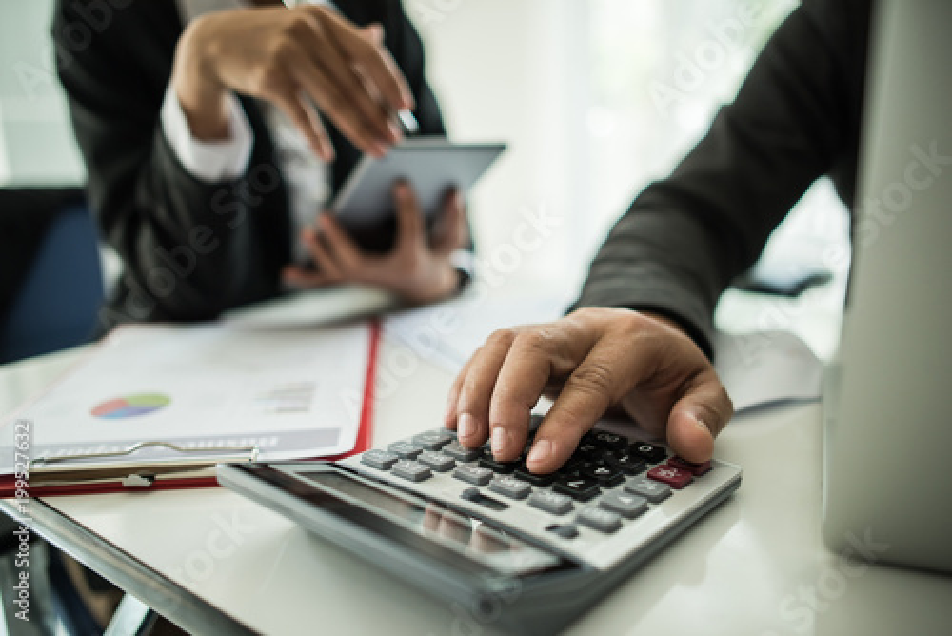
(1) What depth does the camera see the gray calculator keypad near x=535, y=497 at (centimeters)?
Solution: 28.6
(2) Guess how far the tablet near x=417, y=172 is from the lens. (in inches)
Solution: 24.2
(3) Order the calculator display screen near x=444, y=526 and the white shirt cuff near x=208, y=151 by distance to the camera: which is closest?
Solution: calculator display screen
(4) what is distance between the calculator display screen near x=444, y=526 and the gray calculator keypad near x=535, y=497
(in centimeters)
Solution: 3.9
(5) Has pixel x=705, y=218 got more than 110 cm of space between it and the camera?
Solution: No
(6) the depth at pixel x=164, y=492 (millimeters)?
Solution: 342
